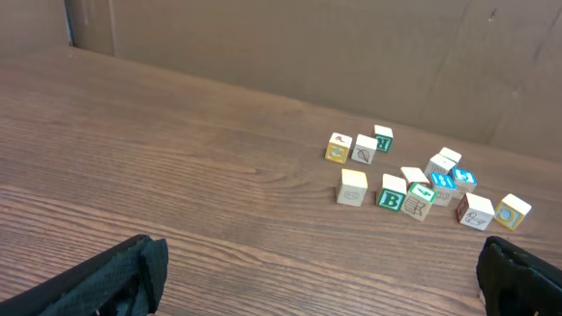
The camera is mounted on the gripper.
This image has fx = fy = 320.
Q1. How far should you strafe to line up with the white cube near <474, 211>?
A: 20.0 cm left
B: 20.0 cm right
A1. B

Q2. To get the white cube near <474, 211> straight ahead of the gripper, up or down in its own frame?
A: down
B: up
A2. A

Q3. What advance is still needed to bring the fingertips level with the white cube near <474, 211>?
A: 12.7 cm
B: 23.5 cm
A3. B

